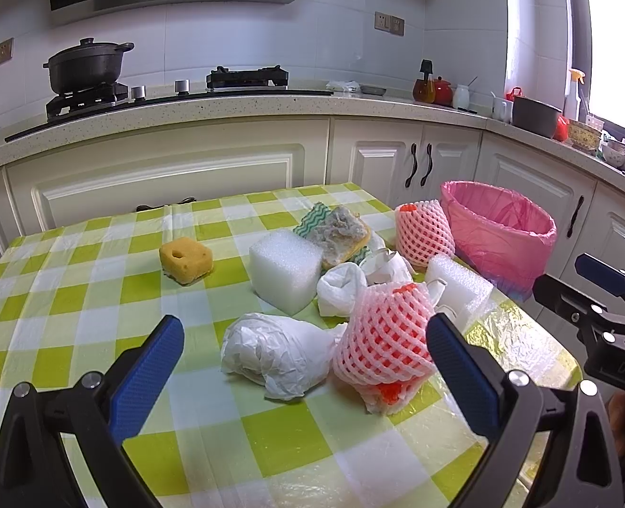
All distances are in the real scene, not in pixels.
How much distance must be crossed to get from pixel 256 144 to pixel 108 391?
57.6 centimetres

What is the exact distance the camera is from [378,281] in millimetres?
302

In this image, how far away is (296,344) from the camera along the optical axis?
0.705 ft

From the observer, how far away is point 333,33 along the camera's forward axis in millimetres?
979

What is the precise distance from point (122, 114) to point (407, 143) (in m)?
0.689

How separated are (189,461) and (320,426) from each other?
110 millimetres

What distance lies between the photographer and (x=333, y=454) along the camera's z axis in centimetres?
19.1

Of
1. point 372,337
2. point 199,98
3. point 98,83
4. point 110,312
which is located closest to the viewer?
point 372,337

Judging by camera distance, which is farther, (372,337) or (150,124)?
(150,124)

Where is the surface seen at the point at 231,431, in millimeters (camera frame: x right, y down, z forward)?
(-64, 145, 200)

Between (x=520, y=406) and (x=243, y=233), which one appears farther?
(x=243, y=233)

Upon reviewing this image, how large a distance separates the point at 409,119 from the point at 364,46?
2.337 feet

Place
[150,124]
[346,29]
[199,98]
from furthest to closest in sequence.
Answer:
[346,29] → [199,98] → [150,124]

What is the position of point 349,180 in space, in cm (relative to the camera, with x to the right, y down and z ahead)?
(9.3, -18.4, 71.8)

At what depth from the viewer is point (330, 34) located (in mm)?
978

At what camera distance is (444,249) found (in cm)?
37.1

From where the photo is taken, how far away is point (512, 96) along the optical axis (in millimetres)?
850

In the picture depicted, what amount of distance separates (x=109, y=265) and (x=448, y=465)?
47.6 cm

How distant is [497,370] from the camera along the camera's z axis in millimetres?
73

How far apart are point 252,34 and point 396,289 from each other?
3.661 ft

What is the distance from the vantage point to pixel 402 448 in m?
0.194

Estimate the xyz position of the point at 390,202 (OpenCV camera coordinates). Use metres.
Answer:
(0.225, -0.146, 0.817)

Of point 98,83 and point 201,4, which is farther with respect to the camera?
point 201,4
